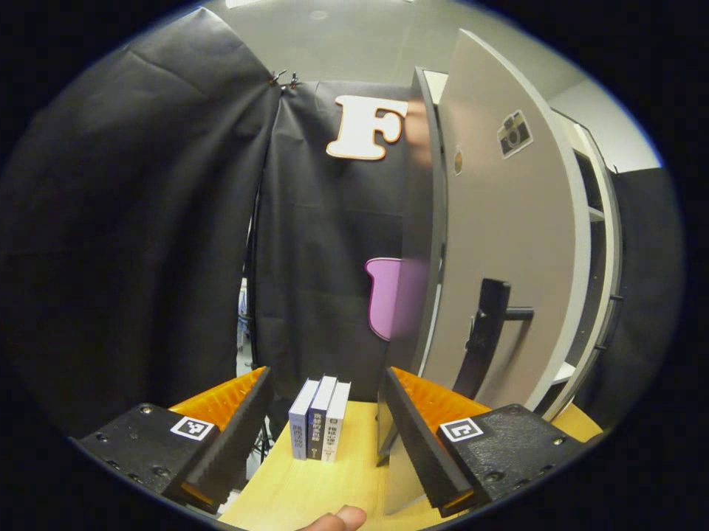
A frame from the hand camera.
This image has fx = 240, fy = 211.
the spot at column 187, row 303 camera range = 44 centimeters
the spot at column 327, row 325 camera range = 68 centimeters
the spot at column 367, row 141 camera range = 62 centimeters
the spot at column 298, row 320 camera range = 68 centimeters
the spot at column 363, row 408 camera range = 72 centimeters
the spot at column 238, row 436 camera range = 6 centimeters
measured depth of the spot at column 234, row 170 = 50 centimeters
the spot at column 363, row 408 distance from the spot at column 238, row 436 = 83 centimeters
